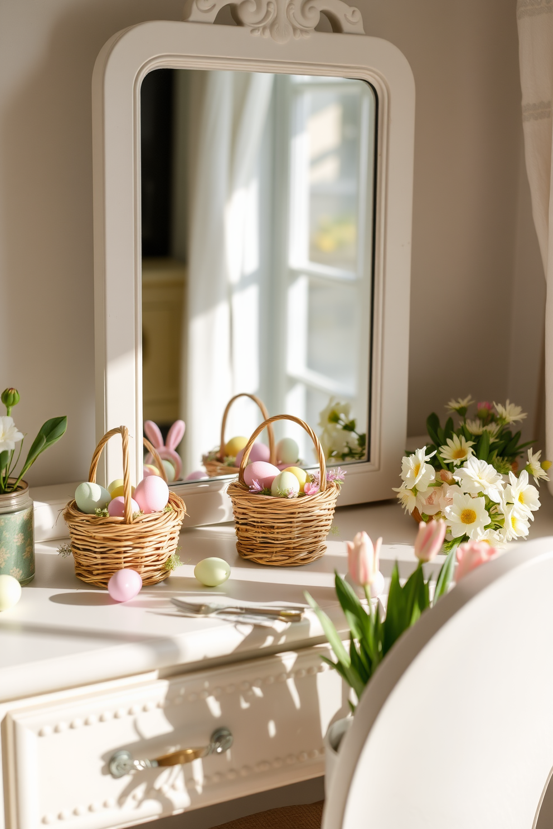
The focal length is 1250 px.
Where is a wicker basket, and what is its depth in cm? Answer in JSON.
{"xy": [122, 532], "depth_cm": 165.1}
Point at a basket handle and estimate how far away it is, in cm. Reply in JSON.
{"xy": [124, 466], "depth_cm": 162.8}
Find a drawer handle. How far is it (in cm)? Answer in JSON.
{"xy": [171, 759], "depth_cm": 156.2}
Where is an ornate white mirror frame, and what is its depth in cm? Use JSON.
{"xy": [122, 207], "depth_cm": 175.6}
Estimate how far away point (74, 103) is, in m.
1.82
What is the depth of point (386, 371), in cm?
200.0
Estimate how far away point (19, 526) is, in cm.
166.1
